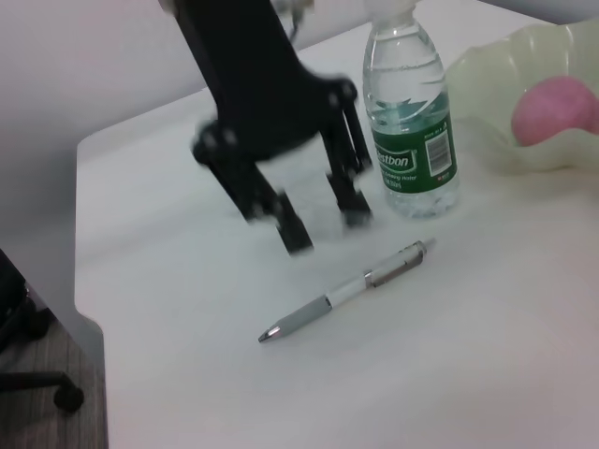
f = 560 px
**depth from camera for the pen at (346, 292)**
39.9 centimetres

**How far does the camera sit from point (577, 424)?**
28.8 centimetres

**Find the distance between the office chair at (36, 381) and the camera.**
148.6 centimetres

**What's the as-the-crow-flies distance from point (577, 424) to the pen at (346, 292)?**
16.4 centimetres

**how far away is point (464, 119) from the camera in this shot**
44.9 centimetres

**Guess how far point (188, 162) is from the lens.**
65.0 centimetres

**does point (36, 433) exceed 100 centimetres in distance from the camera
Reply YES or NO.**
YES

